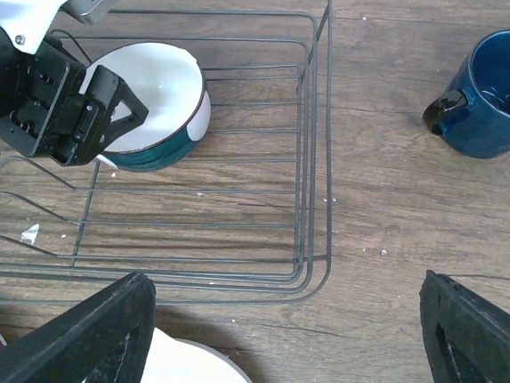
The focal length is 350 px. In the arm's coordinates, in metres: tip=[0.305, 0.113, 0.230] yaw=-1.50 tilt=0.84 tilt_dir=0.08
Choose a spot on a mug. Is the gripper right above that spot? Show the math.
Mug: at (507, 93)
Going straight down, the gripper lands at: (290, 309)
Gap right in the picture ≈ 0.215 m
Gap up in the picture ≈ 0.199 m
Picture right, in the arm's axes = (cos(yaw), sin(yaw)) = (cos(-1.50), sin(-1.50)) = (0.071, -0.997)
Picture up, in the arm's axes = (-sin(yaw), cos(yaw)) = (0.997, 0.071)
Move = gap right * picture right + gap up * picture up = 0.215 * (0.071, -0.997) + 0.199 * (0.997, 0.071) = (0.214, -0.200) m
New position = tip + move = (0.305, 0.113) + (0.214, -0.200) = (0.519, -0.087) m
Length of the move = sqrt(0.214^2 + (-0.200)^2) = 0.293 m
Lined up (within 0.02 m)? 0.293 >= 0.02, so no
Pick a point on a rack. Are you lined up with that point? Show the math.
Rack: at (228, 226)
Going straight down, the gripper lands at: (290, 309)
Gap right in the picture ≈ -0.058 m
Gap up in the picture ≈ 0.071 m
Picture right, in the arm's axes = (cos(yaw), sin(yaw)) = (cos(-1.50), sin(-1.50)) = (0.071, -0.997)
Picture up, in the arm's axes = (-sin(yaw), cos(yaw)) = (0.997, 0.071)
Move = gap right * picture right + gap up * picture up = -0.058 * (0.071, -0.997) + 0.071 * (0.997, 0.071) = (0.067, 0.063) m
New position = tip + move = (0.305, 0.113) + (0.067, 0.063) = (0.372, 0.176) m
Length of the move = sqrt(0.067^2 + 0.063^2) = 0.092 m
Lined up (within 0.02 m)? 0.092 >= 0.02, so no
